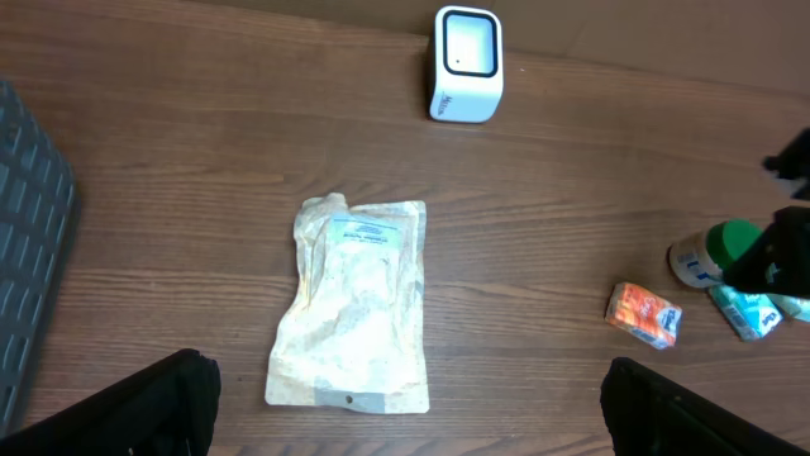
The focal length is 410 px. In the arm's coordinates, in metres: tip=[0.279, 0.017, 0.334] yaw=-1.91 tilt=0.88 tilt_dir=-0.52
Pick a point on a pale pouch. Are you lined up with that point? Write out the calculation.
Pale pouch: pixel (347, 355)
Where the gripper would land if it went straight down: (334, 395)
Gap right in the image ≈ 0.010 m
Gap up in the image ≈ 0.037 m
Image right, in the arm's axes = (cos(yaw), sin(yaw)) = (cos(-1.91), sin(-1.91)) = (-0.333, -0.943)
Image up, in the arm's axes = (-sin(yaw), cos(yaw)) = (0.943, -0.333)
Move = gap right · image right + gap up · image up = 0.010 · (-0.333, -0.943) + 0.037 · (0.943, -0.333) = (0.032, -0.022) m
Target = tip + move = (0.279, 0.017) + (0.032, -0.022) = (0.311, -0.005) m
Distance to move = √(0.032² + (-0.022)²) = 0.039 m
Lined up (within 0.02 m)? 0.039 ≥ 0.02, so no
